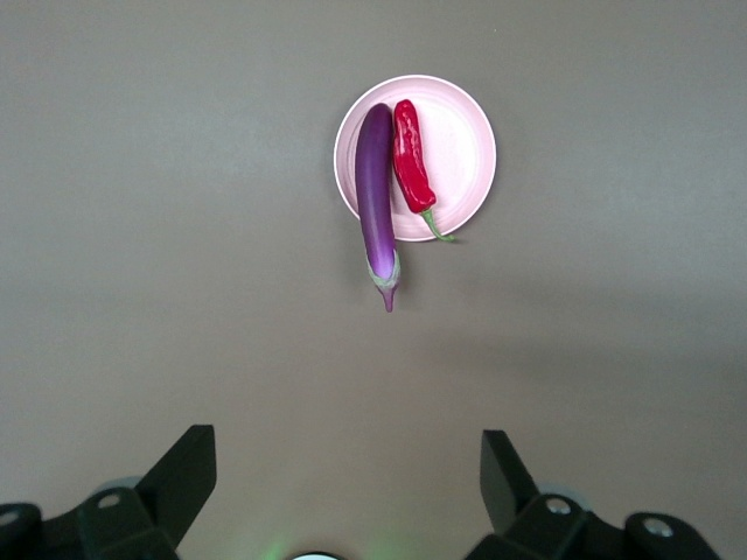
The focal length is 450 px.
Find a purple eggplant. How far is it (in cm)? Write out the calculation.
Pixel: (377, 128)
Edge pixels: (371, 108), (380, 292)
Size in the image = √((380 - 371)² + (292 - 108)²) = 184 px
Actual size ≈ 22.0 cm
Distance = focal length · actual size / size in the image = 450 · 22.0 / 184 = 53.8 cm
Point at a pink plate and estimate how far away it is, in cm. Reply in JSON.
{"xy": [455, 127], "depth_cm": 56.3}
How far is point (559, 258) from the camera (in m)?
0.59
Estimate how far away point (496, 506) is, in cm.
13.1
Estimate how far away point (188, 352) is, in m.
0.64
